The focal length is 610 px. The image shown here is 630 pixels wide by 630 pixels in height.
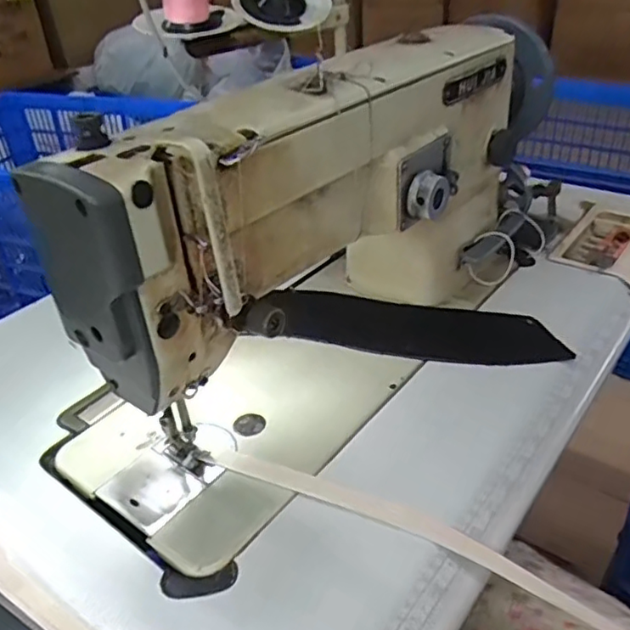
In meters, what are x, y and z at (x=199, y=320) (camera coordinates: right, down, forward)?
(-0.069, 0.003, 0.362)

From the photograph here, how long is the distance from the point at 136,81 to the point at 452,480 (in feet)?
6.955

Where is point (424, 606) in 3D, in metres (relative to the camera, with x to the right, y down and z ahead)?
(0.064, 0.170, 0.355)

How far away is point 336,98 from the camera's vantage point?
398 mm

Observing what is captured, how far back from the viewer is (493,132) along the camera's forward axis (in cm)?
55.7

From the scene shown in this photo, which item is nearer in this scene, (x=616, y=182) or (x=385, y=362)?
(x=385, y=362)

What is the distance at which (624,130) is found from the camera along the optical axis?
2.108m

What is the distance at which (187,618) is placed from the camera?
13.76 inches

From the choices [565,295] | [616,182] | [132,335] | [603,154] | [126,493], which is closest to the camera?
[132,335]

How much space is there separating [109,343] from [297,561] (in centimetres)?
17.4

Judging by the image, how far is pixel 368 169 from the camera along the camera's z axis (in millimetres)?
442

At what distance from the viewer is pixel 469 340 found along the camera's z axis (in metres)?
0.539

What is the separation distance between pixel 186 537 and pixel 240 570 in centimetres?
4.4

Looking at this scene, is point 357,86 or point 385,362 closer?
point 357,86

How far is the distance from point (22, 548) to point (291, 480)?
17.7 cm

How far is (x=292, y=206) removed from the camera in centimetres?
39.5

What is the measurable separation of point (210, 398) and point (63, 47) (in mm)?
2149

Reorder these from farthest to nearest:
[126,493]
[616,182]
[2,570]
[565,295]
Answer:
[616,182]
[565,295]
[126,493]
[2,570]

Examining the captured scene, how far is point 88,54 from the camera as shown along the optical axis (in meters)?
2.199

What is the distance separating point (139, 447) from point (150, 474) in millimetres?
31

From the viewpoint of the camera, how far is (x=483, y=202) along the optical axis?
622mm

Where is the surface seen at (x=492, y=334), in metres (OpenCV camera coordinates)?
(0.160, 0.017, 0.546)
